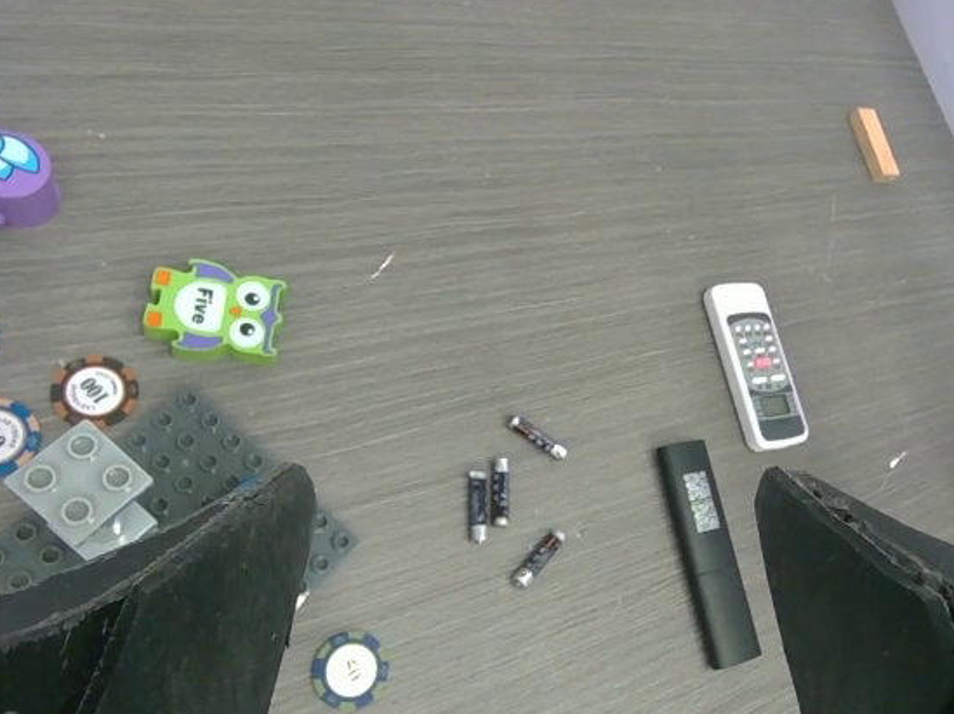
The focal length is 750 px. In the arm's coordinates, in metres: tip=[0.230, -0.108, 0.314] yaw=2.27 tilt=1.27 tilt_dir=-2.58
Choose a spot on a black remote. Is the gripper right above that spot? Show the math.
Black remote: pixel (692, 494)
Spot straight below the gripper: (321, 601)
Gap right in the image ≈ 0.235 m
Gap up in the image ≈ 0.078 m
Image right, in the arm's axes = (cos(yaw), sin(yaw)) = (cos(2.27), sin(2.27)) = (-0.644, 0.765)
Image up, in the arm's axes = (-sin(yaw), cos(yaw)) = (-0.765, -0.644)
Move = gap right * image right + gap up * image up = 0.235 * (-0.644, 0.765) + 0.078 * (-0.765, -0.644) = (-0.211, 0.130) m
Goal = tip + move = (0.230, -0.108) + (-0.211, 0.130) = (0.019, 0.022) m
Length of the move = sqrt((-0.211)^2 + 0.130^2) = 0.248 m
Lined up (within 0.02 m)? 0.248 >= 0.02, so no
